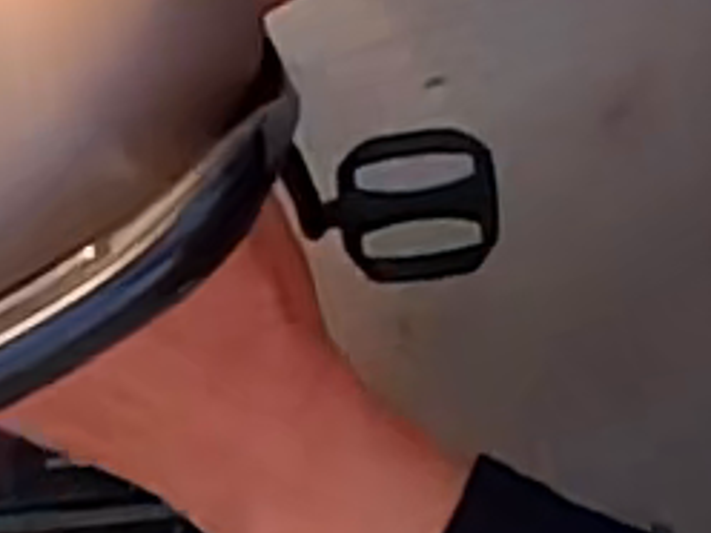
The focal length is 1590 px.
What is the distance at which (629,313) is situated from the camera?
85.7 cm

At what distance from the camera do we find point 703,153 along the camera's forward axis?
88.3cm

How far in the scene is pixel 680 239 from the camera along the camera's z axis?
2.852 feet

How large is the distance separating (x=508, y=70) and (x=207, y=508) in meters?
0.534

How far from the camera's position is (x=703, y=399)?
2.718 ft

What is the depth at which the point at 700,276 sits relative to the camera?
0.861 meters

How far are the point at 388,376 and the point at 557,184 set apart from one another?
0.144m

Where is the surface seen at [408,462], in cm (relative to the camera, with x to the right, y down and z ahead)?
(1.3, 4.7, 38.1)

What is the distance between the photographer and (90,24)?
32.2 centimetres

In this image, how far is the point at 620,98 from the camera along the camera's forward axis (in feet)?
2.928

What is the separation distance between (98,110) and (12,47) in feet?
0.070

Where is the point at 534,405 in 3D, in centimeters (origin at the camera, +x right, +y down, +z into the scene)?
(9.4, 7.3, 83.6)

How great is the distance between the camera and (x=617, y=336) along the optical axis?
2.791ft

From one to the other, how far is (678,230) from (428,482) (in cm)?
51.9

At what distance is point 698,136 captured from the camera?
885 millimetres

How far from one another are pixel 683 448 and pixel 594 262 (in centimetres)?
11.5

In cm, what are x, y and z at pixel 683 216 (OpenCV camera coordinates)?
(17.7, -2.6, 87.4)

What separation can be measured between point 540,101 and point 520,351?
5.62 inches
